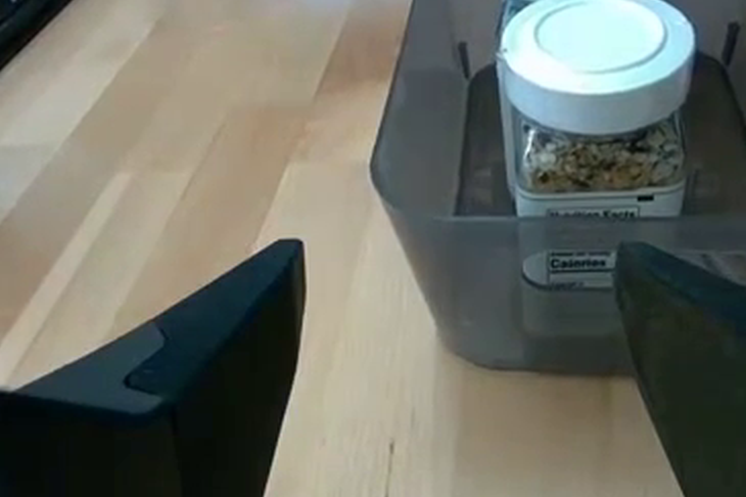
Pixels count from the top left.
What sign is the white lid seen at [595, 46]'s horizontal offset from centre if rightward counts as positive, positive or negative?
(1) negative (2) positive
(2) positive
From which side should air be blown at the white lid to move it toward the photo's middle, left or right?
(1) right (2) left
(1) right
